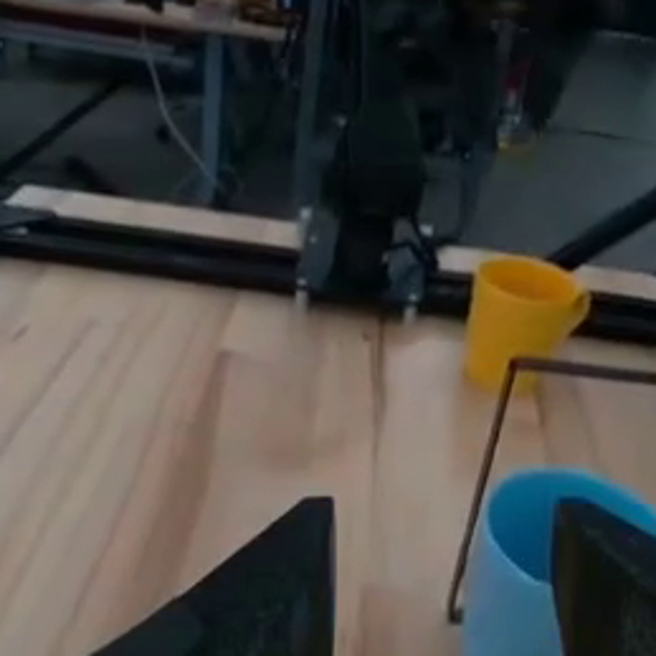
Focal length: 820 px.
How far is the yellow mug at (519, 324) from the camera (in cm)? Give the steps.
True size: about 8.6 cm
Edge pixels: (470, 317), (570, 333)
Size in pixels = sqrt((570 - 470)^2 + (333 - 317)^2) = 101 px
Depth = focal length * true size / size in pixels = 820 * 8.6 / 101 = 69.8 cm
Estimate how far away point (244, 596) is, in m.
0.076
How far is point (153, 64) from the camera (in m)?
3.762
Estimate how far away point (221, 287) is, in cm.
81.8
